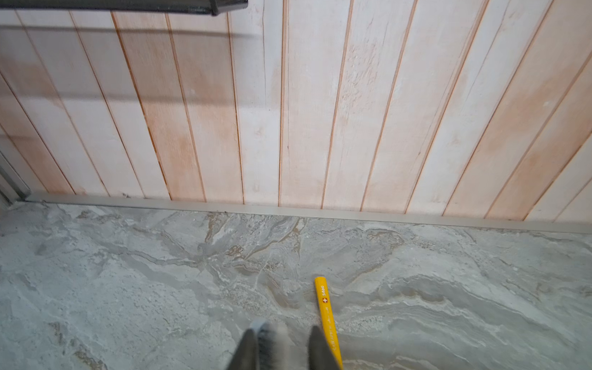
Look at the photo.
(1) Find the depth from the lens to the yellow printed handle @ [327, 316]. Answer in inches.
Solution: About 10.0 inches
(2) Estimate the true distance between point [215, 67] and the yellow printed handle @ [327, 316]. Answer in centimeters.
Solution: About 30.9 centimeters
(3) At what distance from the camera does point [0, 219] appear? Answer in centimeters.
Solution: About 34.0 centimeters
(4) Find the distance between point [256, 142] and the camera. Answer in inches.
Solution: About 14.2 inches
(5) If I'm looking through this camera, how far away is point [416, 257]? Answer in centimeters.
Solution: About 33.3 centimeters
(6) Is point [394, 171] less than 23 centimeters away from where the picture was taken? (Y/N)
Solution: N
